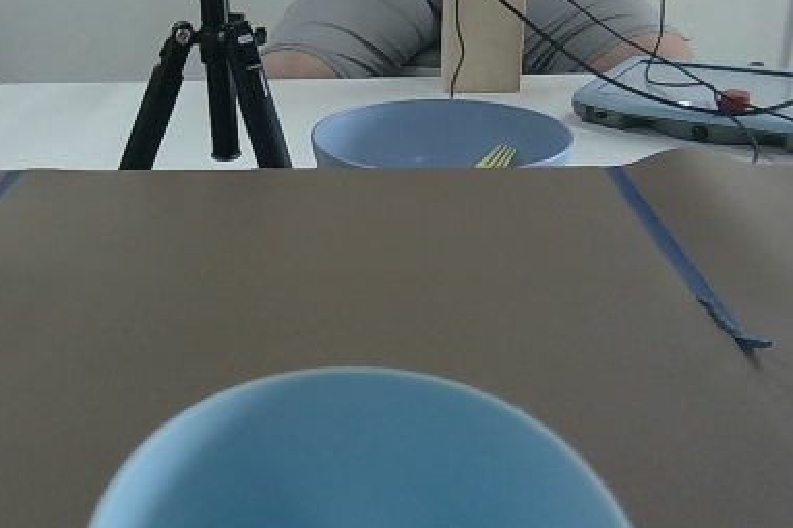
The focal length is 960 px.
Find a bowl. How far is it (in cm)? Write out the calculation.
Location: (437, 129)
Endpoints: (313, 132), (570, 132)
Apparent size = 570 - 313 = 257 px
Real size ≈ 19.5 cm
Depth = focal length · real size / apparent size = 960 · 19.5 / 257 = 72.8 cm
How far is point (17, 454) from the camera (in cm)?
36.1
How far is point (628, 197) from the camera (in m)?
0.575
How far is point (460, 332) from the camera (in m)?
0.434
